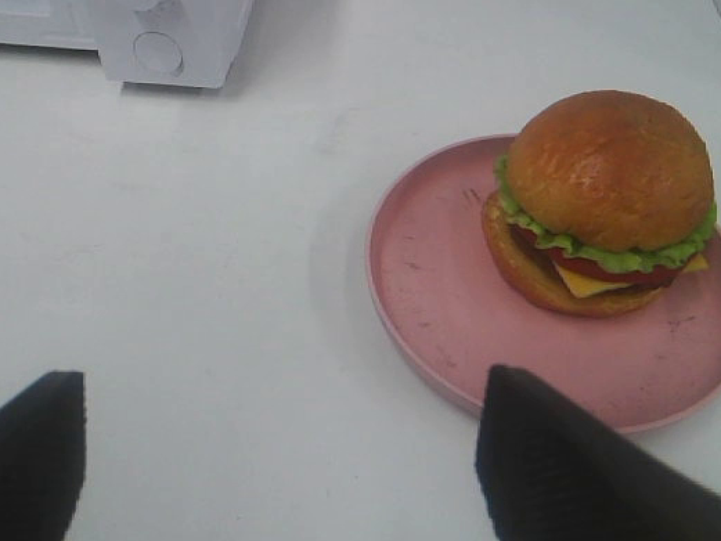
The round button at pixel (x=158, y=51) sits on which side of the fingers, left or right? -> left
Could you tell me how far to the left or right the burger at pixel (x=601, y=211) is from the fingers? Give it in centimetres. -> right: 16.2 centimetres
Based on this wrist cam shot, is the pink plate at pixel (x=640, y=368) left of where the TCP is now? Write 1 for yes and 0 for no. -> 0
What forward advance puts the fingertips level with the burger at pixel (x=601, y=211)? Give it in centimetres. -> 22.1 centimetres
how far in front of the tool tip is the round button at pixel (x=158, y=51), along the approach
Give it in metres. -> 0.410 metres
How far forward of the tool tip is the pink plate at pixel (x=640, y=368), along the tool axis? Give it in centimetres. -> 22.7 centimetres
